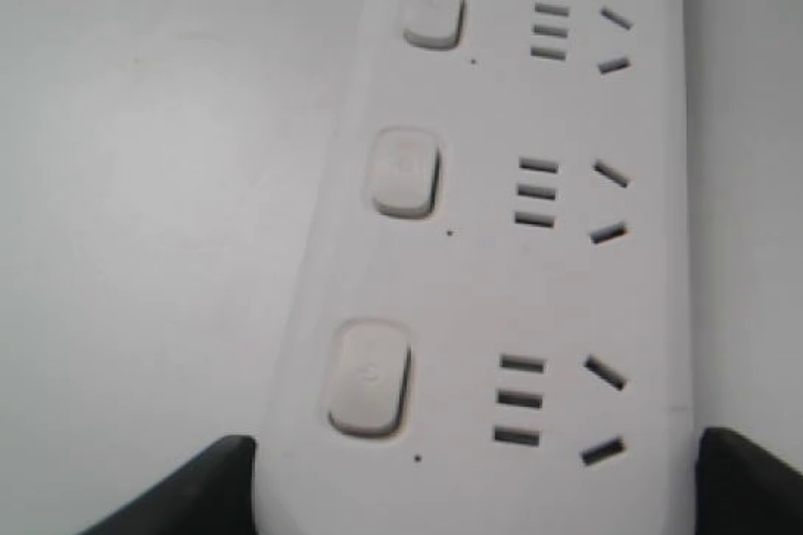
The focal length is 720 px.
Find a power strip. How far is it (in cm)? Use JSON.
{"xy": [476, 453], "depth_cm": 11.2}
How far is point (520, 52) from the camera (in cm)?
15.3
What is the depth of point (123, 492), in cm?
13.6
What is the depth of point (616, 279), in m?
0.130
